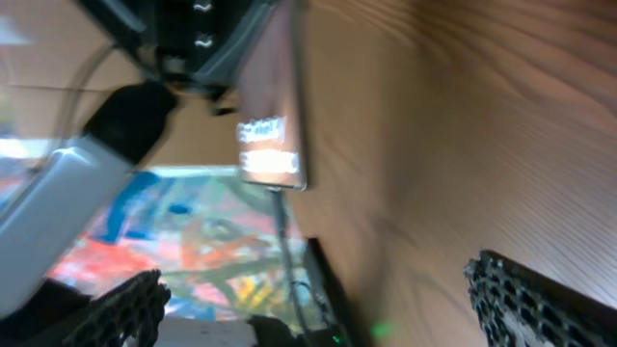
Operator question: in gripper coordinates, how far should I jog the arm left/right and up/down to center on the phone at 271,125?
left: 1.8 centimetres / up: 2.6 centimetres
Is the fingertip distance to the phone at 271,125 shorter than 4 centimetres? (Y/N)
N
